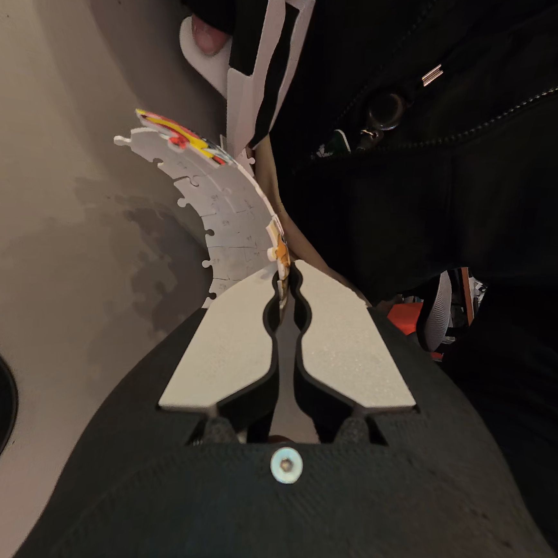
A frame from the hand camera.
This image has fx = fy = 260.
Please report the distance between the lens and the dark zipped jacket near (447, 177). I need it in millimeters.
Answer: About 202 millimeters
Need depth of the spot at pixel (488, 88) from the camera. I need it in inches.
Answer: About 7.3 inches
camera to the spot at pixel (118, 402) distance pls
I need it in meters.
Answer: About 0.065 meters
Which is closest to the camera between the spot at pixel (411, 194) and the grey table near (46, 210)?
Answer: The grey table near (46, 210)
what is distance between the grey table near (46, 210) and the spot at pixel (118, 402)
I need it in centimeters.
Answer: About 12.4 centimeters
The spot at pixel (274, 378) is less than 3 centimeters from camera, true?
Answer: No
